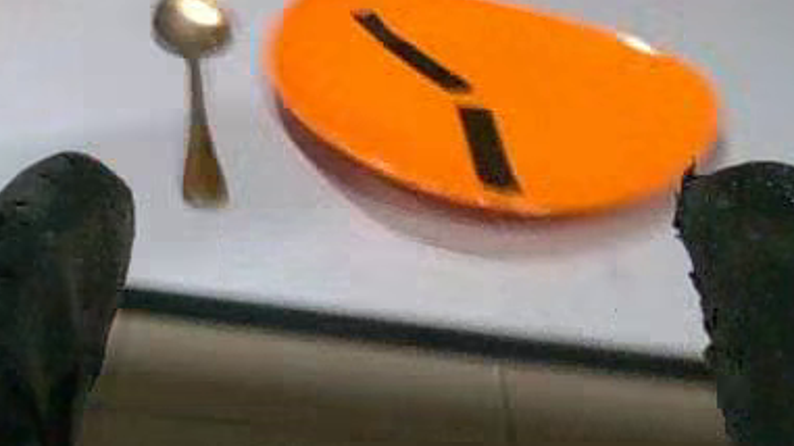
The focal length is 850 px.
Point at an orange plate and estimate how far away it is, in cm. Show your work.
Location: (486, 98)
Endpoints: (262, 57), (707, 155)
Size in pixels = √((707 - 262)² + (155 - 57)²) = 456 px
Real size ≈ 20.6 cm
Depth = focal length × real size / size in pixels = 850 × 20.6 / 456 = 38.4 cm
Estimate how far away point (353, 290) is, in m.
0.288
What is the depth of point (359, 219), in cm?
32.0
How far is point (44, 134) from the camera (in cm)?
34.8
